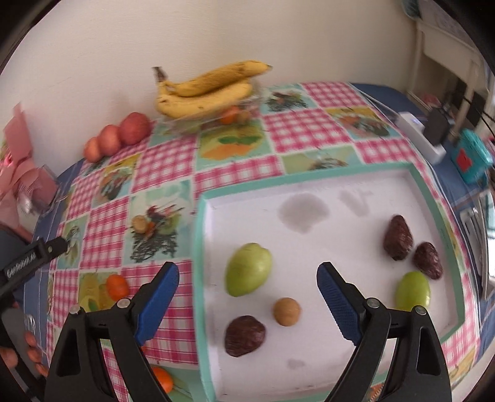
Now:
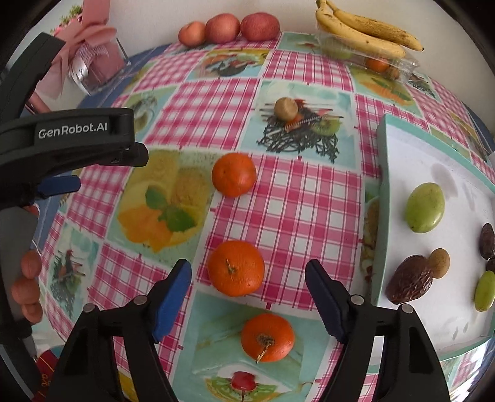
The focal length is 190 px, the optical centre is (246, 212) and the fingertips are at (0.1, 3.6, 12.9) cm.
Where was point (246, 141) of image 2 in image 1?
[125, 258]
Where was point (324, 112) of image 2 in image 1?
[169, 210]
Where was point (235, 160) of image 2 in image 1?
[113, 280]
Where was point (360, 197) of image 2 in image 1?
[192, 278]
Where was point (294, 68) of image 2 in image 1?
[152, 171]
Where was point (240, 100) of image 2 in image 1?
[120, 222]
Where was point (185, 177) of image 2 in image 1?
[102, 291]
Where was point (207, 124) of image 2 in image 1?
[106, 248]
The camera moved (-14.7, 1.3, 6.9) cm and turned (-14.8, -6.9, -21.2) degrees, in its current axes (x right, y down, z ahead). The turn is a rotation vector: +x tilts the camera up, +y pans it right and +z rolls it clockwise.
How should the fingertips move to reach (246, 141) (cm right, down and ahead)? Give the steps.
Same point in image 1: (125, 258)
Lens distortion: too large to triangulate
Depth by eye ≈ 17.8 cm
Right of the camera ≈ 0.0 cm
Down from the camera ≈ -7.0 cm
From the fingertips = (right, down, depth) − fingertips = (0.0, -7.0, 17.8) − (0.1, 3.6, 12.9) = (-0.1, -10.6, 4.9) cm
Would closing now pinch that exact spot? no
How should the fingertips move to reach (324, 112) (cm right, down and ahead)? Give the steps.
Same point in image 1: (169, 210)
Lens distortion: too large to triangulate
Depth by eye ≈ 17.8 cm
Right of the camera ≈ 8.7 cm
Down from the camera ≈ -11.1 cm
From the fingertips = (right, down, depth) − fingertips = (8.7, -11.1, 17.8) − (0.1, 3.6, 12.9) = (8.6, -14.7, 4.9) cm
Would closing now pinch that exact spot? no
